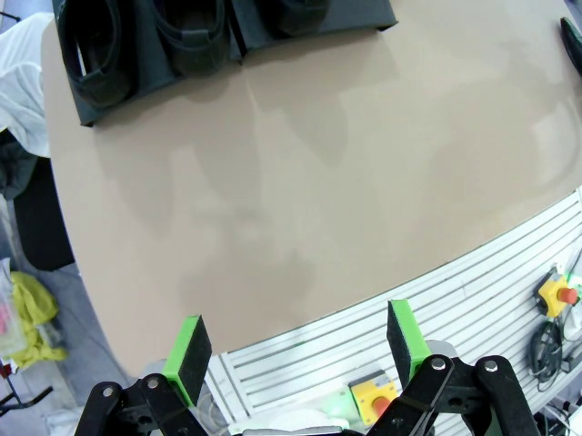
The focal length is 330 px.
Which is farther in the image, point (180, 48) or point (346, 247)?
point (346, 247)

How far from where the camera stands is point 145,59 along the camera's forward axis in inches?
12.84

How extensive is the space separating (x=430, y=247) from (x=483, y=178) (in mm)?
148

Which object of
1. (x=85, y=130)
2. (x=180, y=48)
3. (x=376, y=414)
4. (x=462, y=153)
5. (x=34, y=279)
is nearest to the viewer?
(x=180, y=48)

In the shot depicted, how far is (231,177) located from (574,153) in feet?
2.208

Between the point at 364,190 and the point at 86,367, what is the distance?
149.2 cm

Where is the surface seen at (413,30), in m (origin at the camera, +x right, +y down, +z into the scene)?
(0.190, -0.315, 0.444)

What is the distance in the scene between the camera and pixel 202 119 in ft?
1.328

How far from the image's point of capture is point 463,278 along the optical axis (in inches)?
23.72

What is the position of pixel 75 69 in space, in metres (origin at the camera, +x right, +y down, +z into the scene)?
(-0.231, -0.164, 0.263)

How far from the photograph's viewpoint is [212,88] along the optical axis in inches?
15.99

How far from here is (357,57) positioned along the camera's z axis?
432 millimetres

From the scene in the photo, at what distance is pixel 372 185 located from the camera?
43.5 centimetres

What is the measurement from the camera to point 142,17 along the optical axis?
31.2 cm

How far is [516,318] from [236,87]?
74.7 centimetres

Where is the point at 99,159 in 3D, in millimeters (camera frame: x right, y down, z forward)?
(-264, -89, 386)

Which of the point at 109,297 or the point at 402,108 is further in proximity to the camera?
the point at 402,108

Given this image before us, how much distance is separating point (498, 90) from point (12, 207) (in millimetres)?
1833

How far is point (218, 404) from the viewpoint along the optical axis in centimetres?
54.4

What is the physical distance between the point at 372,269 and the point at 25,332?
4.547 ft

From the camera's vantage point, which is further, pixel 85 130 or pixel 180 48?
pixel 85 130

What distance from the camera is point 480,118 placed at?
460 mm

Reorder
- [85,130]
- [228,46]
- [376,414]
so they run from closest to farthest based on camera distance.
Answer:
[228,46], [85,130], [376,414]
